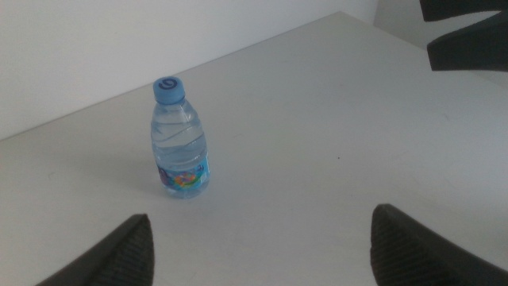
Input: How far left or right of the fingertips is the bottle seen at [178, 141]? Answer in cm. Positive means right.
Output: -9.1
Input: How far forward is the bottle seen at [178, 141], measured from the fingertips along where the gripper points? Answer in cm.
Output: 28.8
